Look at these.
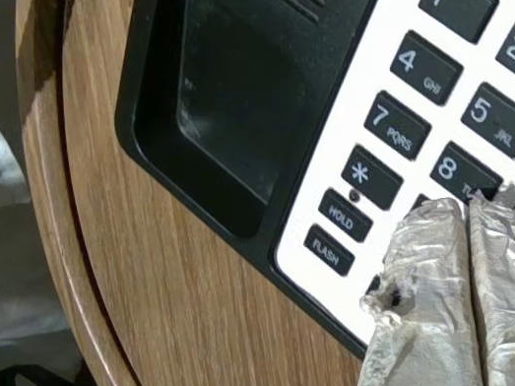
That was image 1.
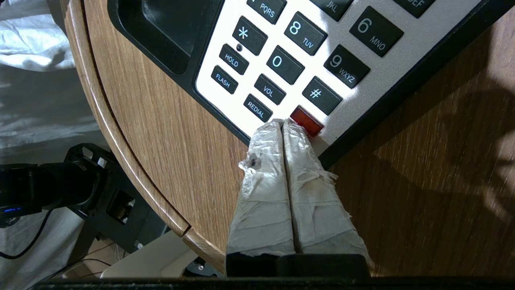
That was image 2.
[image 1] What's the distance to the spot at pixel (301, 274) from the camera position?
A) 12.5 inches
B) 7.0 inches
B
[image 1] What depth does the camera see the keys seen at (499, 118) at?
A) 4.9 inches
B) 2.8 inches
A
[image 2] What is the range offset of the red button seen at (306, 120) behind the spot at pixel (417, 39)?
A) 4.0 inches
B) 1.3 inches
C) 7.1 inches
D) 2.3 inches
B
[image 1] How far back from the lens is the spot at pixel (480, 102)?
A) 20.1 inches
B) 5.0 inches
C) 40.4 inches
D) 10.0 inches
B
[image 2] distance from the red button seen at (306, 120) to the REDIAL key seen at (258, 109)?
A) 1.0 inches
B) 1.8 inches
A
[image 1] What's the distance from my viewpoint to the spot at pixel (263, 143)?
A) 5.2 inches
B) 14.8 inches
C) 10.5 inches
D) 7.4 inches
D
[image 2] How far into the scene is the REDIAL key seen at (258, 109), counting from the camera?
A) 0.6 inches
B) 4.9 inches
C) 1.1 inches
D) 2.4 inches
B
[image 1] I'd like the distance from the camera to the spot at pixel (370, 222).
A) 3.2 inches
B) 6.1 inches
B
